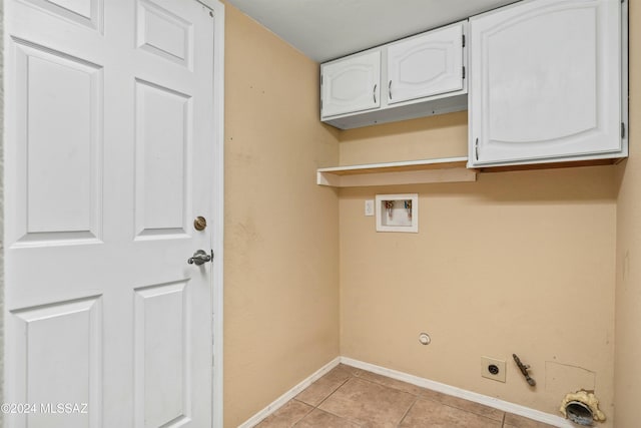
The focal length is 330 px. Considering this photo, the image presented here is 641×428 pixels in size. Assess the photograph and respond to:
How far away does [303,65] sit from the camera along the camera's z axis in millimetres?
2178

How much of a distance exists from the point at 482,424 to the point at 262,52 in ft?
7.80

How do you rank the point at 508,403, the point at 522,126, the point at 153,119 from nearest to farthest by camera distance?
the point at 153,119 < the point at 522,126 < the point at 508,403

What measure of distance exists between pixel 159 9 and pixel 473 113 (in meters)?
1.52

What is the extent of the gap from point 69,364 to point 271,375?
1.10 metres

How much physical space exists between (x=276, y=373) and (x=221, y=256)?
857 mm

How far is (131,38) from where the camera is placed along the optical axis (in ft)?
4.10

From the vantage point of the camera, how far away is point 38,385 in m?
1.05

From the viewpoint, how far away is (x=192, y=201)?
4.86ft

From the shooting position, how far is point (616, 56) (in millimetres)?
1395

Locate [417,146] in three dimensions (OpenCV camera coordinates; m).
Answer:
(0.66, -0.46, 2.26)

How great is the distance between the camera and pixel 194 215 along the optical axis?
4.91ft

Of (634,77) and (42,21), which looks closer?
(42,21)

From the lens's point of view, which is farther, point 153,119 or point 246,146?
point 246,146

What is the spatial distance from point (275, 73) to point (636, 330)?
6.78ft

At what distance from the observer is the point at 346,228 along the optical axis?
254cm

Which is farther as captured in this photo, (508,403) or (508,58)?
(508,403)

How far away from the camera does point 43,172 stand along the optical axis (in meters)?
1.04

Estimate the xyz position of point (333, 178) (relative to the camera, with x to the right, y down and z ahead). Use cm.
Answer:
(9, -26, 243)

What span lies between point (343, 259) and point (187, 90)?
63.0 inches

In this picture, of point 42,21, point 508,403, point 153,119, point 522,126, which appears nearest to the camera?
point 42,21

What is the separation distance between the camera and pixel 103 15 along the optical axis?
1167mm

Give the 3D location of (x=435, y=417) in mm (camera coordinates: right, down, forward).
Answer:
(647, 1146, 1873)
